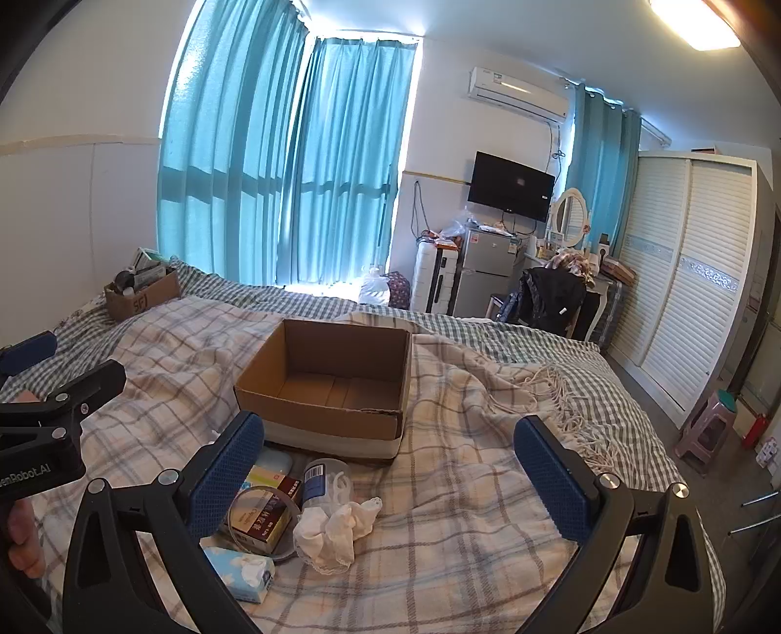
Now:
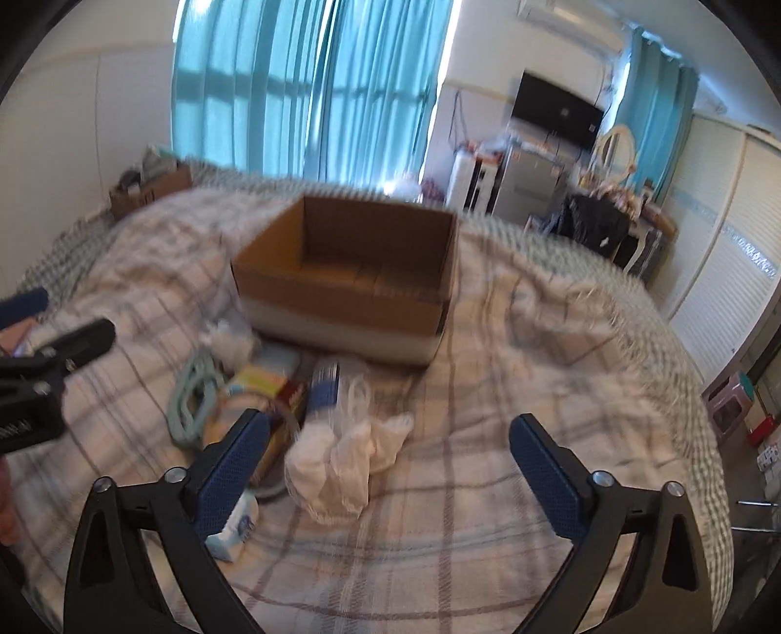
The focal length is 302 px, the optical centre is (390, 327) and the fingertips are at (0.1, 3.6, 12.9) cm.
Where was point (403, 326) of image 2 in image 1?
[370, 433]
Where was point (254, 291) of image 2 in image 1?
[252, 409]
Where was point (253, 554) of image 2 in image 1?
[273, 598]
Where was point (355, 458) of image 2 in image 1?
[342, 528]
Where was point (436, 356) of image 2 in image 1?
[399, 451]
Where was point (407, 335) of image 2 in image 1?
[374, 439]
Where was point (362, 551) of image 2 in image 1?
[353, 590]
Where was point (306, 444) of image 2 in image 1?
[306, 521]
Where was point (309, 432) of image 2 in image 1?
[307, 514]
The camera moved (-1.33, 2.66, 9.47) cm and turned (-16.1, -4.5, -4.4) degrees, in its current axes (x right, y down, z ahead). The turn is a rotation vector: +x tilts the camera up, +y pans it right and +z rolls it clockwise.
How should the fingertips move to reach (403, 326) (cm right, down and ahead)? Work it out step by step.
In image 1: (370, 433)
Lens distortion: too large to triangulate
Depth: about 27.4 cm
Right of the camera = (x - centre x) * depth / focal length = (403 - 390) * 27.4 / 302 = 1.2 cm
Down from the camera = (y - centre y) * depth / focal length = (326 - 327) * 27.4 / 302 = -0.1 cm
Offset = (right, down, depth) - fingertips = (1.2, -0.1, 27.4) - (0.1, 3.6, 12.9) = (1.1, -3.7, 14.5) cm
Between the fingers? no
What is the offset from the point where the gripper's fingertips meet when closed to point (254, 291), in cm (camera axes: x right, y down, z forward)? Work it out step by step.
In image 1: (252, 409)
Lens distortion: too large to triangulate
Depth: about 28.0 cm
Right of the camera: about -13.7 cm
Down from the camera: about -3.6 cm
Offset = (right, down, depth) - fingertips = (-13.7, -3.6, 28.0) - (0.1, 3.6, 12.9) = (-13.8, -7.2, 15.1) cm
Between the fingers? no
